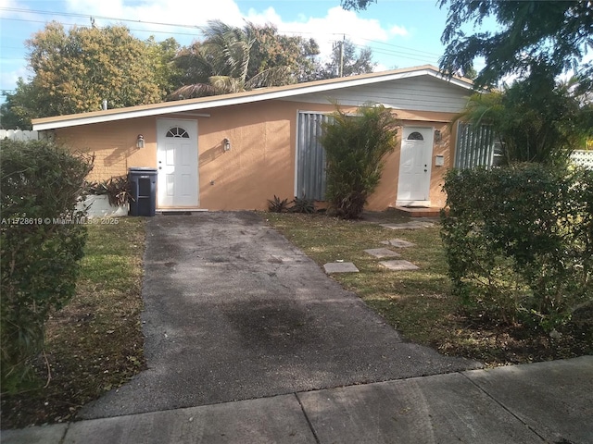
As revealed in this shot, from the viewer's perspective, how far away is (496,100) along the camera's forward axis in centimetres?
991

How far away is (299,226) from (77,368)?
643 cm

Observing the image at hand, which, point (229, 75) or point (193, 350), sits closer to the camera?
point (193, 350)

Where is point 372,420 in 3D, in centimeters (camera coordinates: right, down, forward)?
(47, 121, 258)

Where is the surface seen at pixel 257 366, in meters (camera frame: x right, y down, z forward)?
(-0.30, 1.10, 3.20)

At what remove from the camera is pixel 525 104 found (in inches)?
183

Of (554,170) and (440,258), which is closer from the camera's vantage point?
(554,170)

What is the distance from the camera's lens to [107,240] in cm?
709

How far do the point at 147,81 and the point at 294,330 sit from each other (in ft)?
85.7

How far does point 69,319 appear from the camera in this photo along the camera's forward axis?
3857mm

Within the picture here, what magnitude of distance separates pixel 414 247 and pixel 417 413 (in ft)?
16.5

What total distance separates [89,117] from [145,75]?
1895 centimetres

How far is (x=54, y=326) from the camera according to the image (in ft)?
12.1

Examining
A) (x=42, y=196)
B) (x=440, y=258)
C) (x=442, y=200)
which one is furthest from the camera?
(x=442, y=200)

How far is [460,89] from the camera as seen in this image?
11844 millimetres

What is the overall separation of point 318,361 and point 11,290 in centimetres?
212

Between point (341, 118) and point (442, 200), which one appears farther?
point (442, 200)

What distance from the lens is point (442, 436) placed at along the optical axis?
8.11ft

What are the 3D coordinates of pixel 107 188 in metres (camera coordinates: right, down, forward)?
(-4.22, -0.75, 9.42)

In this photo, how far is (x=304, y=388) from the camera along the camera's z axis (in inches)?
115

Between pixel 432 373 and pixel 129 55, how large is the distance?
2666 cm

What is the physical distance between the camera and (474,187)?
3.69 m

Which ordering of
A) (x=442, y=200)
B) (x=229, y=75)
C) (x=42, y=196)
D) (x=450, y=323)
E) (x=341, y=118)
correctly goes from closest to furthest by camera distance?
(x=42, y=196) < (x=450, y=323) < (x=341, y=118) < (x=442, y=200) < (x=229, y=75)
